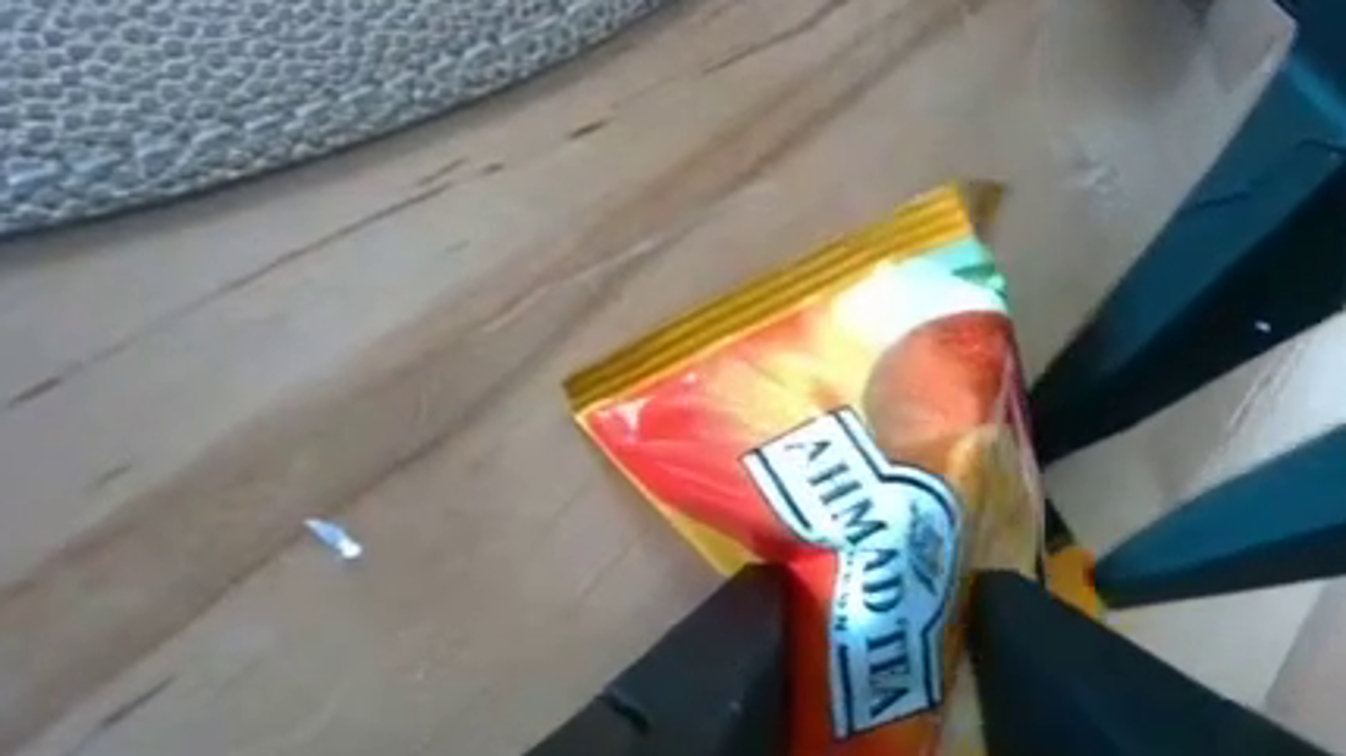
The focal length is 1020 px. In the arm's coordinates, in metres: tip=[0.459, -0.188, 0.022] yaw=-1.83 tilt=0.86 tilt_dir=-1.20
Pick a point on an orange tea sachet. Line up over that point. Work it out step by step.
Orange tea sachet: at (804, 418)
Going straight down, the gripper lands at: (829, 617)
Gap right in the picture ≈ -0.016 m
Gap up in the picture ≈ 0.021 m
Picture right, in the arm's axes = (cos(yaw), sin(yaw)) = (cos(-1.83), sin(-1.83)) = (-0.256, -0.967)
Picture up, in the arm's axes = (-sin(yaw), cos(yaw)) = (0.967, -0.256)
Move = gap right * picture right + gap up * picture up = -0.016 * (-0.256, -0.967) + 0.021 * (0.967, -0.256) = (0.024, 0.010) m
Target = tip + move = (0.459, -0.188) + (0.024, 0.010) = (0.483, -0.178) m
Distance to move = sqrt(0.024^2 + 0.010^2) = 0.026 m
Lined up already (within 0.02 m)? 0.026 >= 0.02, so no
